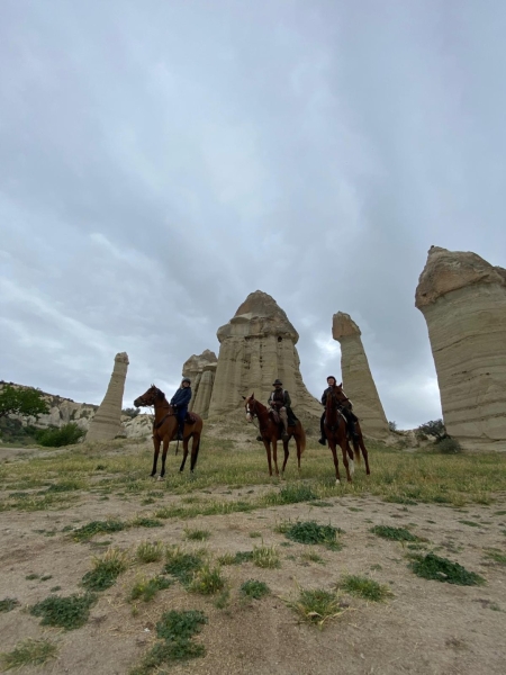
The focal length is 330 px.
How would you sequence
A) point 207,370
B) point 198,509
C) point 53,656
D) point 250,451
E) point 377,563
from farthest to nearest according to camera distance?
1. point 207,370
2. point 250,451
3. point 198,509
4. point 377,563
5. point 53,656

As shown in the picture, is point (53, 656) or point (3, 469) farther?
point (3, 469)

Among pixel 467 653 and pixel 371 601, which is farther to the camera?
pixel 371 601

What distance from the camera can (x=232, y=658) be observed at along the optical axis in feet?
7.43

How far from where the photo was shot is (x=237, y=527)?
5.12m

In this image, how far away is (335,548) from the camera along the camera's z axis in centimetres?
428

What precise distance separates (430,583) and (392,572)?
37cm

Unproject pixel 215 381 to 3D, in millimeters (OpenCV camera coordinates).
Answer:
(-4099, 4833, 36375)

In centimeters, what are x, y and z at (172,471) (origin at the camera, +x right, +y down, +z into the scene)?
(-293, 489, 1217)

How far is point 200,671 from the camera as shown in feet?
7.02

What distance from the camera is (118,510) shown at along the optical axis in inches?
257

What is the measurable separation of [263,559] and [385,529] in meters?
2.39

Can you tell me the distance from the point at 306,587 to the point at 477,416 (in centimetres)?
2174

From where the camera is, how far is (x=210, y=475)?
10.9m

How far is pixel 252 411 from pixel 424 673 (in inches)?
387

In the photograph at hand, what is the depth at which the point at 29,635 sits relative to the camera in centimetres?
253

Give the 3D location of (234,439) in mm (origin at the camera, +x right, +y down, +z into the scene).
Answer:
(-1540, 8448, 27750)

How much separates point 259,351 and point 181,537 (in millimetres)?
32441

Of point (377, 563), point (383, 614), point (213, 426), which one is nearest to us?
point (383, 614)

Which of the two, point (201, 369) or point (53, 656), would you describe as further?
point (201, 369)

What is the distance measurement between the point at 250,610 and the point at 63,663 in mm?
1359

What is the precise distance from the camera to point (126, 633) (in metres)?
2.52

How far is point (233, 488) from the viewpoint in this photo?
896cm
